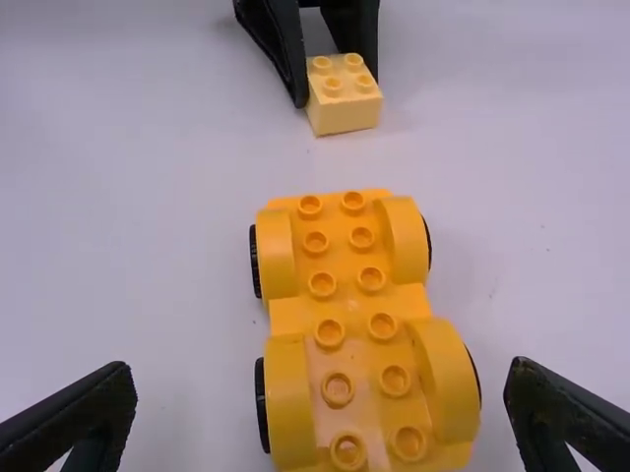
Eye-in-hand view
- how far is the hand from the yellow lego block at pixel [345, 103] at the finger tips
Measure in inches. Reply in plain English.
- 5.2 inches from the fingertips.
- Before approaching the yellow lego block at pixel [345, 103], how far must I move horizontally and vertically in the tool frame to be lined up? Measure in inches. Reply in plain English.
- Shift 0.5 inches to the right and 2.0 inches up.
